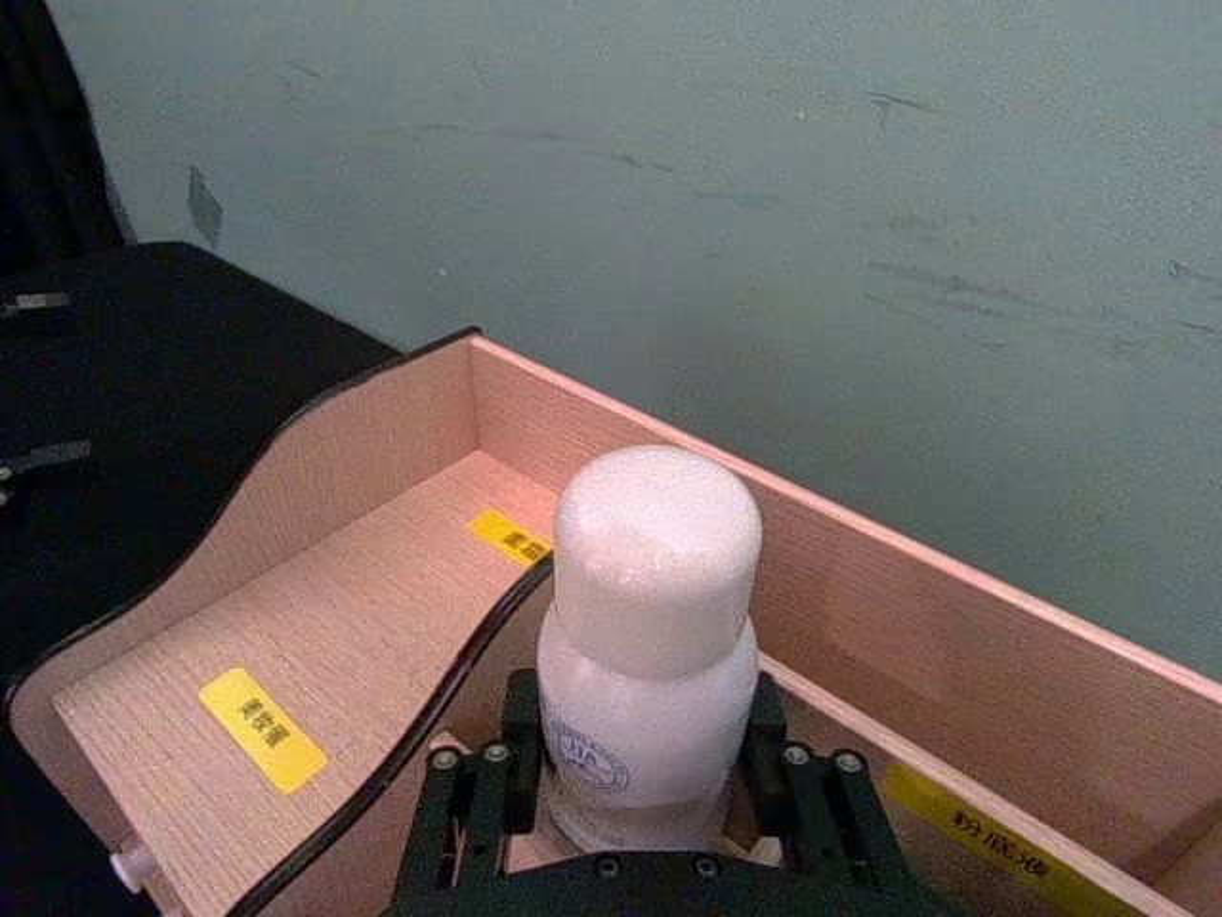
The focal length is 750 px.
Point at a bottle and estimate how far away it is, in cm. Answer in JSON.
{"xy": [646, 639], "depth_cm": 11.5}
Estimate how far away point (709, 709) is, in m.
0.127
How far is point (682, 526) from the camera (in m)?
0.111
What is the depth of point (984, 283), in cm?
28.1
